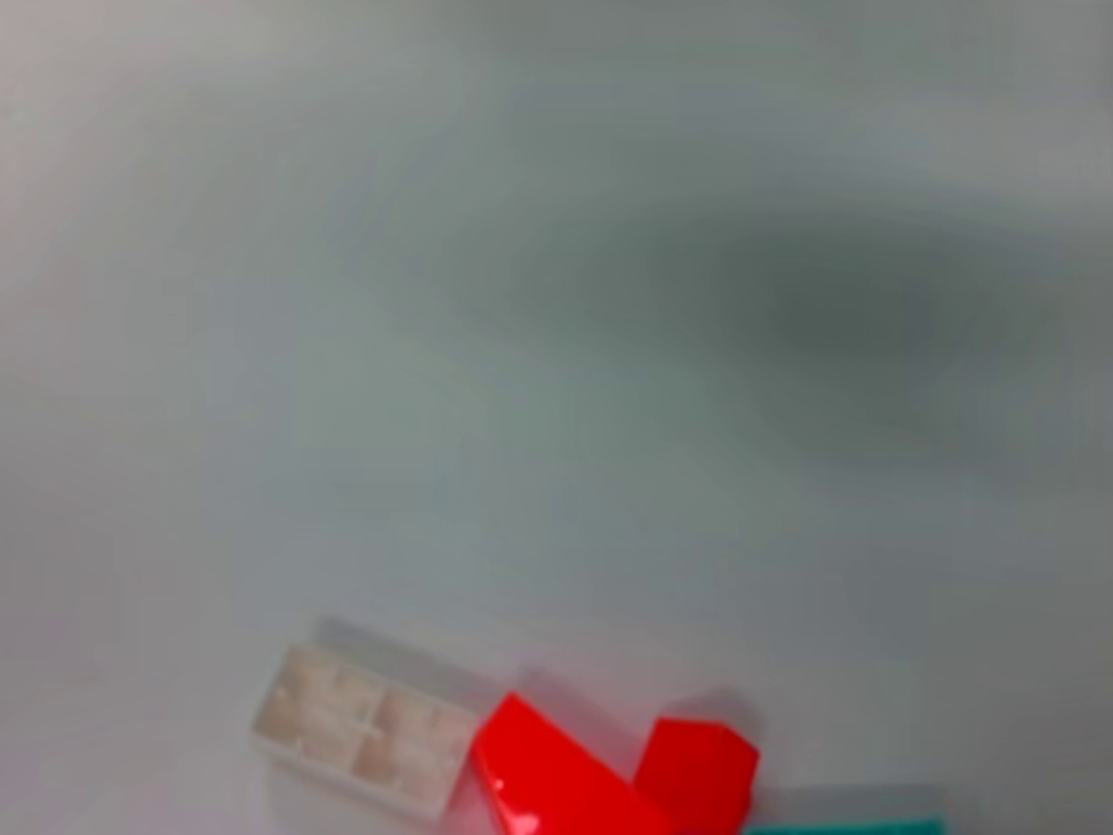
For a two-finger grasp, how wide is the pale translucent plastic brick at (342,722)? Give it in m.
0.017 metres
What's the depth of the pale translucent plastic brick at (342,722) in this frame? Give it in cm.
18.2 centimetres
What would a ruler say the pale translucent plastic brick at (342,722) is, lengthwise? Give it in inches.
1.2 inches
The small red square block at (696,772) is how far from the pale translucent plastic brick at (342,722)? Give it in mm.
54 millimetres
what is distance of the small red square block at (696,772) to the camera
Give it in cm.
18.1 centimetres
